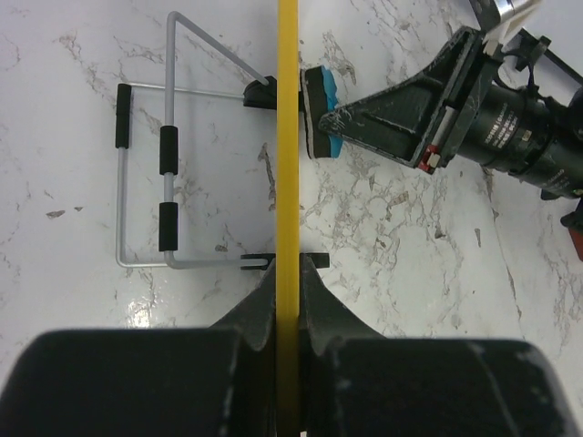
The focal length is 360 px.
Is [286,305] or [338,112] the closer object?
[286,305]

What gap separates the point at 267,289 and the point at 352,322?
0.033 m

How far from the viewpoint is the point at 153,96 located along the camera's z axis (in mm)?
306

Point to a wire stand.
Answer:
(165, 182)

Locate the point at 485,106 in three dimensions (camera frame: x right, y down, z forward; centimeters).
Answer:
(13.4, -8.0, 25.0)

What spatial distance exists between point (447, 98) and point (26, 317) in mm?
339

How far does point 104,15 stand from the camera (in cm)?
30.5

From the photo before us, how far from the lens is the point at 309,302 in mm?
94

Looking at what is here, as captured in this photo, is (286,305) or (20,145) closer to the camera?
(286,305)

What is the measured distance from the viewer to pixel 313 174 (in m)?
0.339

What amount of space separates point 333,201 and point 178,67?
0.610 ft

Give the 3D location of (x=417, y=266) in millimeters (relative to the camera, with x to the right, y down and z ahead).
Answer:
(121, 46, 355)

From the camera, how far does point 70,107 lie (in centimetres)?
28.6

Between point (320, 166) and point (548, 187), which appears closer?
point (548, 187)

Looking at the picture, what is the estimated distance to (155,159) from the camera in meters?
0.299

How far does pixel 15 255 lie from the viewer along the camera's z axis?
0.851 ft

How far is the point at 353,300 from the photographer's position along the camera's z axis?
33.0 cm

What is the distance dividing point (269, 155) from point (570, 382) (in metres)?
0.409
